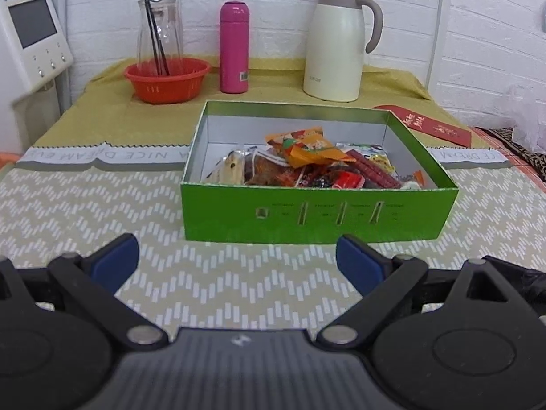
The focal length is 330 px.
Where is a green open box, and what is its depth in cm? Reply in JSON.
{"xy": [318, 215], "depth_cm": 29.6}
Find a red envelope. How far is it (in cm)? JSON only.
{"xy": [423, 126], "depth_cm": 60.2}
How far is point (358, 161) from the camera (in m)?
0.354
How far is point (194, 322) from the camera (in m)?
0.235
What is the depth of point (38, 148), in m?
0.462
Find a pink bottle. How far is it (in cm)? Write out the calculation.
Position in the image: (234, 52)
Edge pixels: (219, 47), (249, 47)
Span in pixels = 249 − 219 = 30 px
Real span ≈ 6.3 cm
Depth = focal length × real span / span in pixels = 330 × 6.3 / 30 = 69.3 cm
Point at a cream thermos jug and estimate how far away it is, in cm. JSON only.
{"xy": [337, 43], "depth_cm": 64.6}
